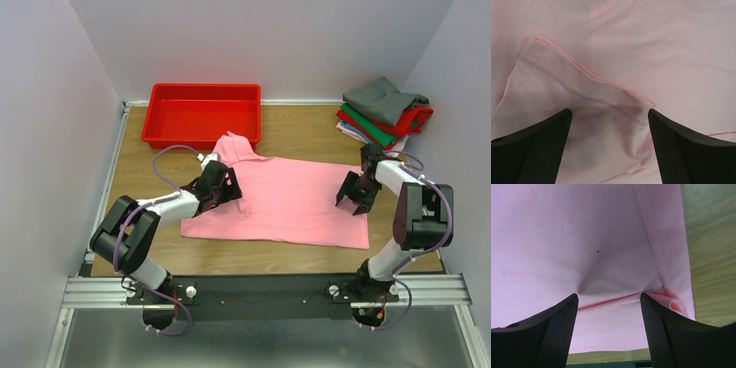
Input: Give the straight-line distance between the cloth at pixel (587, 241) and the tool tip. Use millimeters.
Output: 61mm
